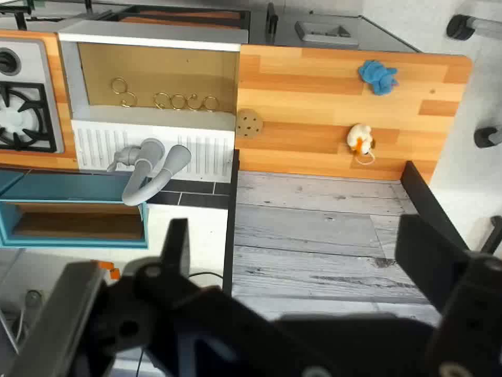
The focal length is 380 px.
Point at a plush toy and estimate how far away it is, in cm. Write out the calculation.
Pixel: (375, 74)
Endpoints: (365, 61), (392, 88)
Size in the image = sqrt((392 - 365)^2 + (88 - 61)^2) = 38 px
Actual size ≈ 7.0 cm
Depth = focal length * actual size / size in the image = 380 * 7.0 / 38 = 70.0 cm
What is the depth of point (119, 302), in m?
0.104
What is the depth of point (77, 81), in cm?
80.1
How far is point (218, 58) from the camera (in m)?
0.774
